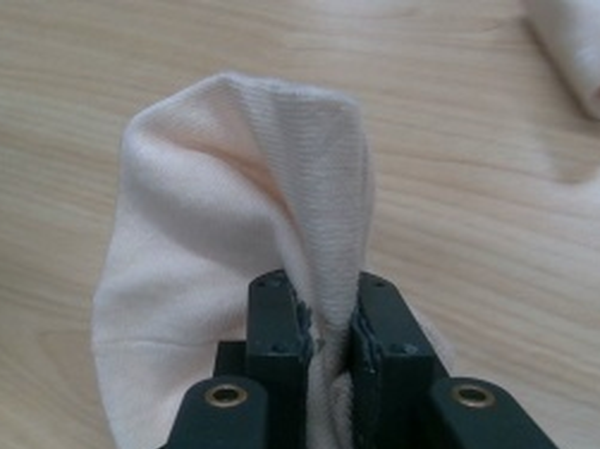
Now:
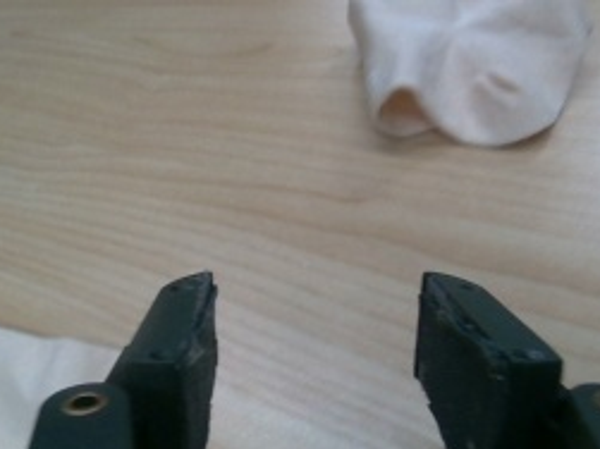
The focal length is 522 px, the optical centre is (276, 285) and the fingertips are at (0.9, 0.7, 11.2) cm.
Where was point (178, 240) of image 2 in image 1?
[379, 212]
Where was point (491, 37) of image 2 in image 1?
out of view
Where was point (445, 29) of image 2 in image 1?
out of view
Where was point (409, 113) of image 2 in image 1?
out of view
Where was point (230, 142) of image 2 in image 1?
[404, 110]
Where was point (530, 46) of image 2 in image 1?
out of view
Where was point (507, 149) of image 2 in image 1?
out of view
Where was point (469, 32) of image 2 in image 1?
out of view
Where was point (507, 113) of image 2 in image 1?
out of view
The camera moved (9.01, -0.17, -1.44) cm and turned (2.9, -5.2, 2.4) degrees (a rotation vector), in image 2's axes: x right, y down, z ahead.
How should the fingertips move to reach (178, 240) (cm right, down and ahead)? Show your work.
Match in image 1: (379, 212)
Lens distortion: small
Without the rotation = (379, 212) rotated by (-2.9, 5.2, -2.4) degrees = (426, 232)
Shift in x = 426 - 178 = 248 px
Pixels from centre = 426 - 276 = 150 px
Depth = (focal length × move right - pixels from centre × move ahead) / shift = (522 × 9.01 - 150 × (-1.44)) / 248 = (4703.22 - (-216)) / 248 = 4919.22 / 248 = 19.8 cm
Right of the camera = (x - centre x) × depth / focal length = (178 - 276) × 19.8 / 522 = -3.7 cm
Down from the camera = (y - centre y) × depth / focal length = (240 - 285) × 19.8 / 522 = -1.7 cm
From the fingertips = (right, down, depth) - fingertips = (-3.7, -1.7, 19.8) - (0.9, 0.7, 11.2) = (-4.6, -2.4, 8.6) cm
Between the fingers? no
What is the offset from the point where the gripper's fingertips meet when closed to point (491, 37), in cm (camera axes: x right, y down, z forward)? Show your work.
Match in image 1: out of view, so can't triangulate
Depth by eye ≈ 19.8 cm
Right of the camera ≈ 8.2 cm
Down from the camera ≈ -9.6 cm
From the fingertips = (right, down, depth) - fingertips = (8.2, -9.6, 19.8) - (0.9, 0.7, 11.2) = (7.3, -10.3, 8.6) cm
Between the fingers? no
